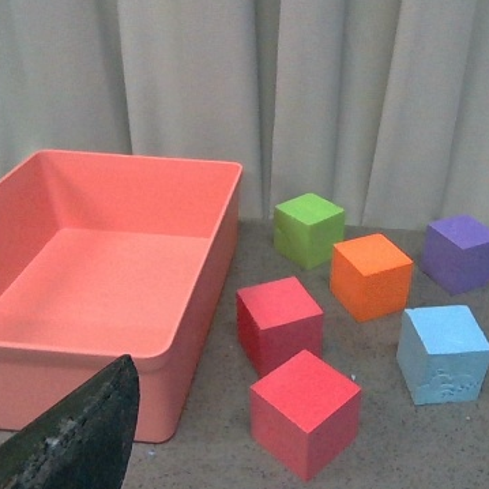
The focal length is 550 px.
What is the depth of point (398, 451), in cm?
42.7
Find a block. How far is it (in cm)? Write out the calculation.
Pixel: (304, 402)
Edge pixels: (267, 449), (341, 375)
Apparent span = √((341 - 267)² + (449 - 375)²) = 105 px
Physical span ≈ 7.9 cm
Depth = focal length · physical span / apparent span = 550 · 7.9 / 105 = 41.4 cm
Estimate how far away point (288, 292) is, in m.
0.496
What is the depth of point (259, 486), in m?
0.394
